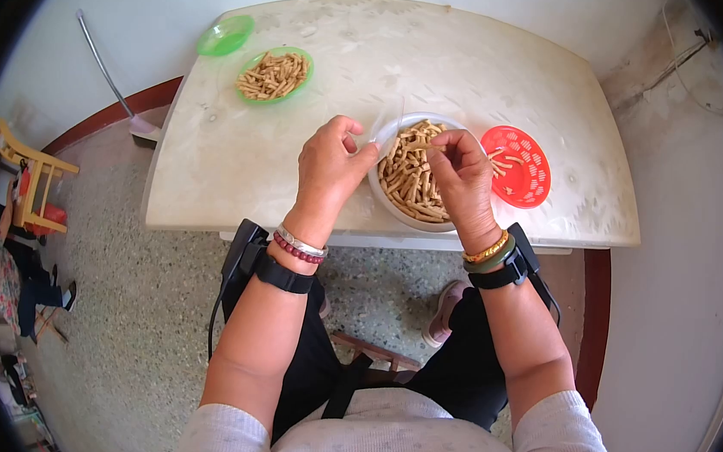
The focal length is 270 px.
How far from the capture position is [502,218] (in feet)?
1.475

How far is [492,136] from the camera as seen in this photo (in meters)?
0.444

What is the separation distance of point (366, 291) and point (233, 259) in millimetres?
622

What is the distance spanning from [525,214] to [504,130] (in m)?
0.173

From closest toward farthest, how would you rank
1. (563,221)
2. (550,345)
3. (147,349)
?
(550,345), (563,221), (147,349)

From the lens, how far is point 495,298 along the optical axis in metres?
0.277

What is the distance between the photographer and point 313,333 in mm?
360

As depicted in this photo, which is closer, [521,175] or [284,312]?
[284,312]

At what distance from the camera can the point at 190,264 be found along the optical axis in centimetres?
84.8

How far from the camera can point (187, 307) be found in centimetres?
81.9

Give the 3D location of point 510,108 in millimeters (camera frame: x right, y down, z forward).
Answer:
(344, -281, 503)

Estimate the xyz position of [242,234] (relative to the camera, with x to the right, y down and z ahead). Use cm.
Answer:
(-13.4, 0.8, 27.6)

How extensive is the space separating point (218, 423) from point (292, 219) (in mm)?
221

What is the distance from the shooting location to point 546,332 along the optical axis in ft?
0.791

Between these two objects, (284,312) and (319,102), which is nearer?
(284,312)

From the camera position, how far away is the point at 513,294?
0.262 meters

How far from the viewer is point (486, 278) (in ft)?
0.920

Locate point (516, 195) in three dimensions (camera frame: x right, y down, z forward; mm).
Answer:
(304, -63, 454)

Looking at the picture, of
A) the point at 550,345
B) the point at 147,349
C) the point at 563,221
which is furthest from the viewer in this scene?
the point at 147,349

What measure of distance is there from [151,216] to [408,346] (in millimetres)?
837

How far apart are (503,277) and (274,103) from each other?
50.3cm

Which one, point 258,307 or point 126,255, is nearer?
point 258,307

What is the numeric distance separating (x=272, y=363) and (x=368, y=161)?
9.85 inches
